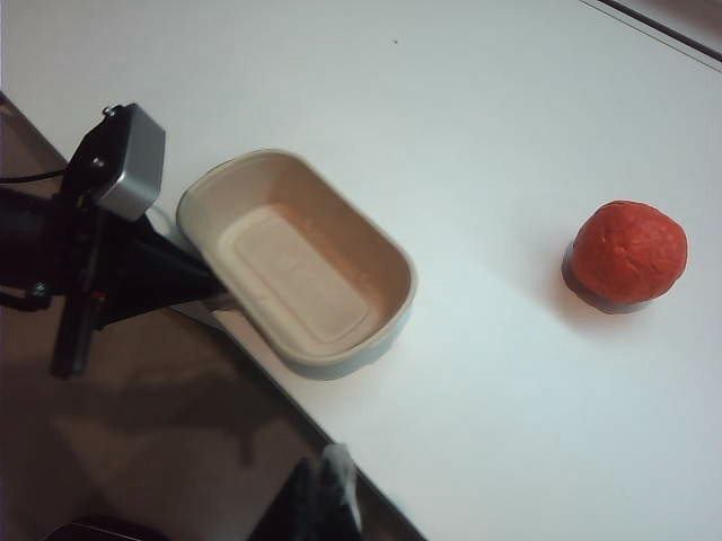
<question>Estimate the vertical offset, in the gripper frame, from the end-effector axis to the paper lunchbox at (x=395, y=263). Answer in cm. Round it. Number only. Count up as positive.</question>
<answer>-12</answer>
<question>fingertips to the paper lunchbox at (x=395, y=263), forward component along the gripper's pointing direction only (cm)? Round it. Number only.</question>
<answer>27</answer>
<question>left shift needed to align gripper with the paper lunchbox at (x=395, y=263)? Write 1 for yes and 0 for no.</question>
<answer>0</answer>
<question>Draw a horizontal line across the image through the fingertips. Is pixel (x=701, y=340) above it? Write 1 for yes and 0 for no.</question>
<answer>1</answer>
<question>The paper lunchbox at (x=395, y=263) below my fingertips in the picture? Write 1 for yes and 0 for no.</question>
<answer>0</answer>
